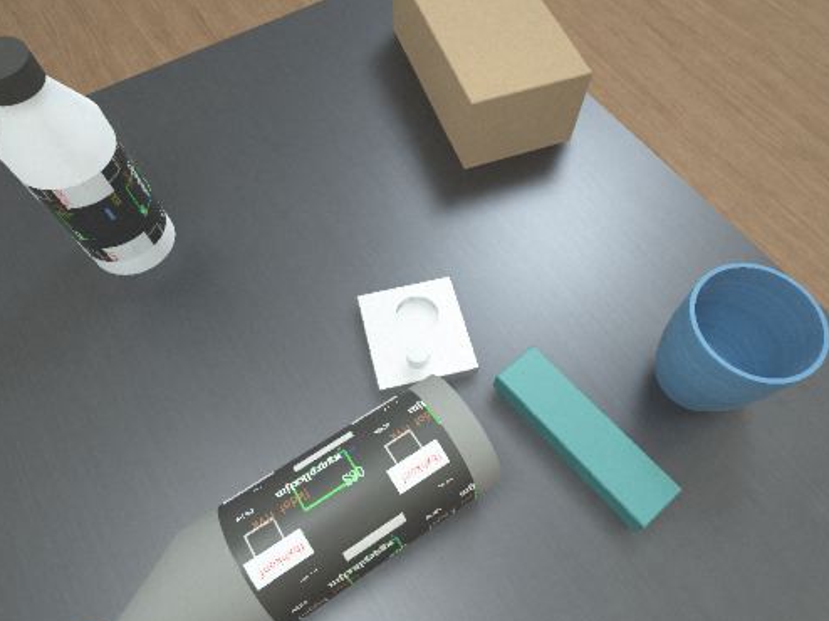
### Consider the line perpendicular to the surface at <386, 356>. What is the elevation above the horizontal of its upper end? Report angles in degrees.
90

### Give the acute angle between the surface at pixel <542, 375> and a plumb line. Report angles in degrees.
90

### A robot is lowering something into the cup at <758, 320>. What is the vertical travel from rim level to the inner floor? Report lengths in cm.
7

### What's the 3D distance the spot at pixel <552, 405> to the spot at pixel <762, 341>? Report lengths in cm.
12

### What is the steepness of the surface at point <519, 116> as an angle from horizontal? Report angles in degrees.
90

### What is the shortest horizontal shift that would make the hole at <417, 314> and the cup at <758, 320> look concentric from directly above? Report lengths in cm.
17

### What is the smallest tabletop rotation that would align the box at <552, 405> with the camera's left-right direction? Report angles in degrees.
50

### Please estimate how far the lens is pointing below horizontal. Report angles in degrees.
61

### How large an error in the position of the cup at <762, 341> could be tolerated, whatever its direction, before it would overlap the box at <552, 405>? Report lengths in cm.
4

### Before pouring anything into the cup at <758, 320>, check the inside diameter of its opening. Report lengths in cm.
6

